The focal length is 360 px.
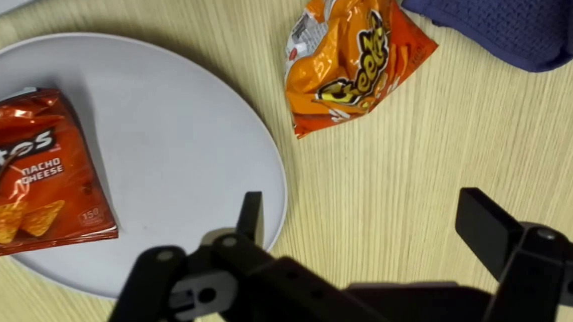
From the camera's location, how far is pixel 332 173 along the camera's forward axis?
12.60 inches

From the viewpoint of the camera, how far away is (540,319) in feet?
0.24

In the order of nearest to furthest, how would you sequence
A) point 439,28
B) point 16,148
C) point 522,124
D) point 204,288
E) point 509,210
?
point 204,288 → point 16,148 → point 439,28 → point 522,124 → point 509,210

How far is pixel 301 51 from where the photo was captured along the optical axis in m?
0.22

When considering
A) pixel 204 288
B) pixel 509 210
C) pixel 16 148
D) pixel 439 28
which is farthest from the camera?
pixel 509 210

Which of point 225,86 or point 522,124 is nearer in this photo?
point 225,86

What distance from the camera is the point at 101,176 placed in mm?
305

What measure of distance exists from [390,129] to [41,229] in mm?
288

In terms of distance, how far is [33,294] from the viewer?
382 millimetres

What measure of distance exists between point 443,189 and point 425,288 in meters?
0.27

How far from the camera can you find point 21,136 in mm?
238

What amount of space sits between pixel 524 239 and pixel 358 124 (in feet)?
0.65

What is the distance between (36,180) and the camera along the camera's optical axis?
259mm

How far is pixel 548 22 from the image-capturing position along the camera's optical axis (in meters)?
0.21

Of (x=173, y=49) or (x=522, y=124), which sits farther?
(x=522, y=124)

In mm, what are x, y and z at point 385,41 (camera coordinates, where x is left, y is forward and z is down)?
(-56, 206, -68)

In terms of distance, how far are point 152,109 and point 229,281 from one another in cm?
20.6

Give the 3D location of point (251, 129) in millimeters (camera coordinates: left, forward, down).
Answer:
(27, 282, -24)

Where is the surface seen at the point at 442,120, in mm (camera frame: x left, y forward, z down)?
(-128, 297, -33)

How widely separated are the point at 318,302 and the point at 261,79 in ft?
0.71

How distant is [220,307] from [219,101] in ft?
0.62

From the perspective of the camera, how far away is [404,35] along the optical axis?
0.713 ft

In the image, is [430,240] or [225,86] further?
[430,240]
